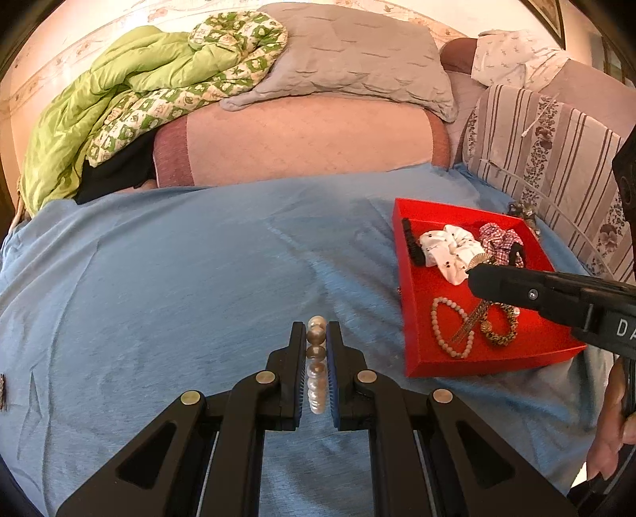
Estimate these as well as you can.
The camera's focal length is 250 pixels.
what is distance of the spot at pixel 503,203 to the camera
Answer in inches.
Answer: 18.6 in
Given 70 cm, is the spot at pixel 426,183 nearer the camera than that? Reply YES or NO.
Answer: YES
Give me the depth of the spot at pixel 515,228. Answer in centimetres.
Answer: 29.8 cm
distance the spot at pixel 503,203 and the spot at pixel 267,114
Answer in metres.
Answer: 0.608 m
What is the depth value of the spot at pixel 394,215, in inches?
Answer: 12.7 in
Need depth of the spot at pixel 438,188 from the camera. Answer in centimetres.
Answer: 48.7 cm
